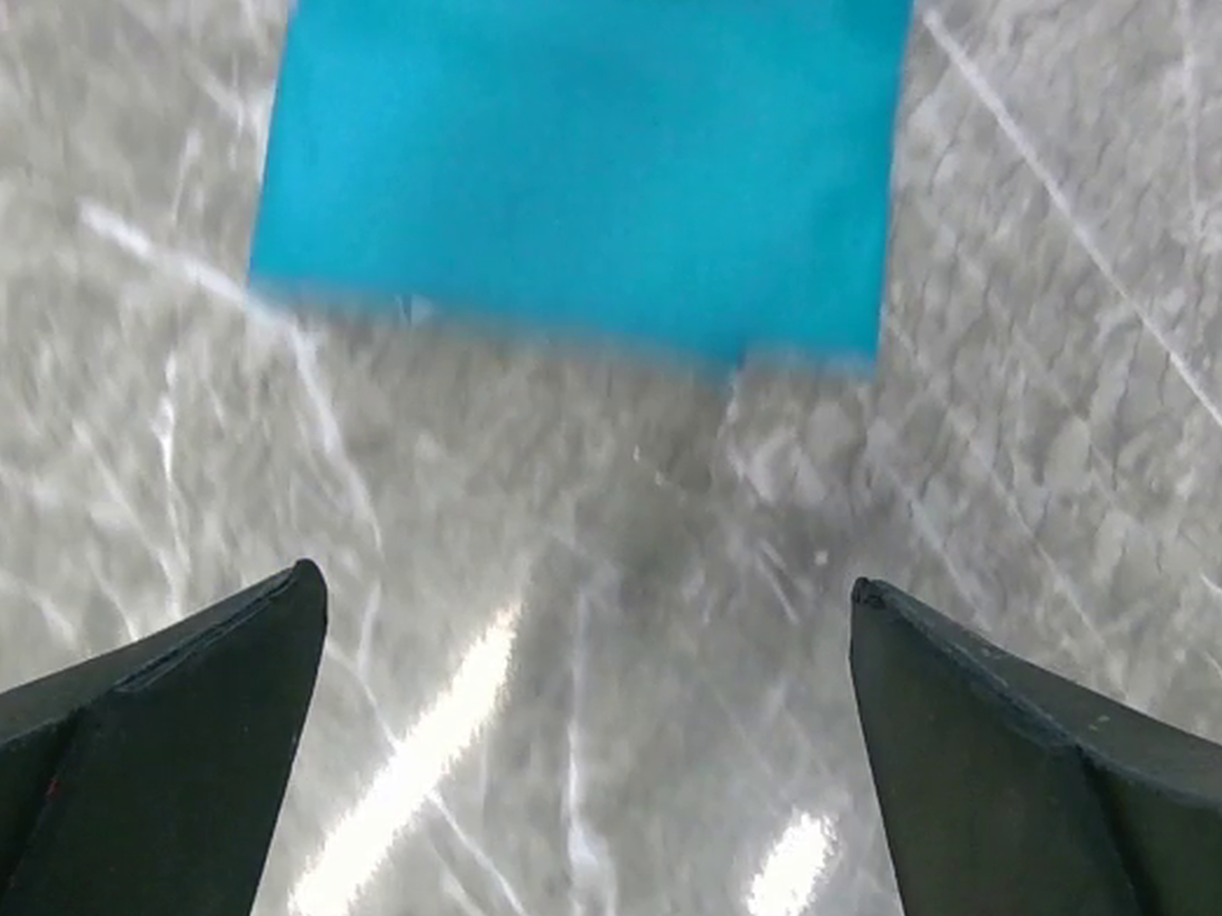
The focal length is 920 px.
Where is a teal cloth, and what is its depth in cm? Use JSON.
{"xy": [573, 129], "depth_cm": 31.4}
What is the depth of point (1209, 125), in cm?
32.0
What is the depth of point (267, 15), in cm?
33.1
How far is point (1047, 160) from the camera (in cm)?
31.9
